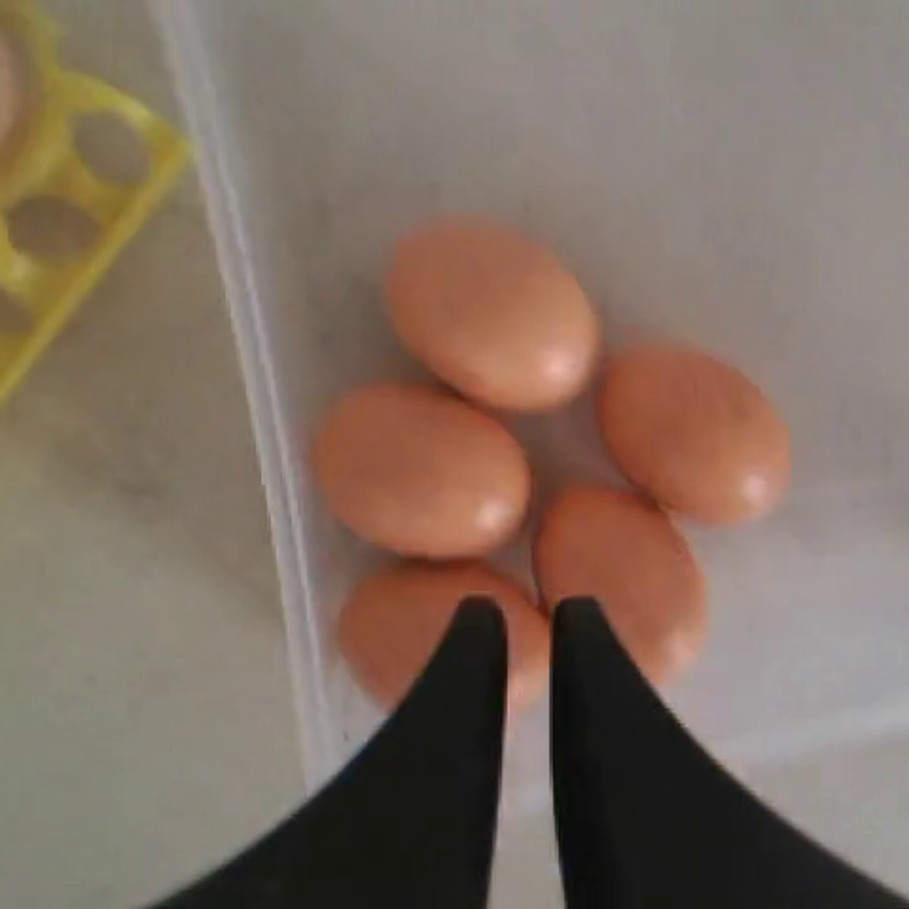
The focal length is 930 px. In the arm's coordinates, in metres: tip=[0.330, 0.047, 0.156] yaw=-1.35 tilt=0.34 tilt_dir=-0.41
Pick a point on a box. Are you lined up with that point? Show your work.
Box: pixel (853, 171)
Going straight down, the gripper lands at: (445, 502)
Error right in the picture ~ 0.134 m
Error up in the picture ~ 0.095 m
Picture right, in the arm's axes = (cos(yaw), sin(yaw)) = (cos(-1.35), sin(-1.35)) = (0.219, -0.976)
Picture up, in the arm's axes = (-sin(yaw), cos(yaw)) = (0.976, 0.219)
Move = error right * picture right + error up * picture up = 0.134 * (0.219, -0.976) + 0.095 * (0.976, 0.219) = (0.122, -0.110) m
New position = tip + move = (0.330, 0.047) + (0.122, -0.110) = (0.452, -0.063) m
Distance to move = sqrt(0.122**2 + (-0.110)**2) = 0.164 m
Lined up (within 0.02 m)? 0.164 >= 0.02, so no
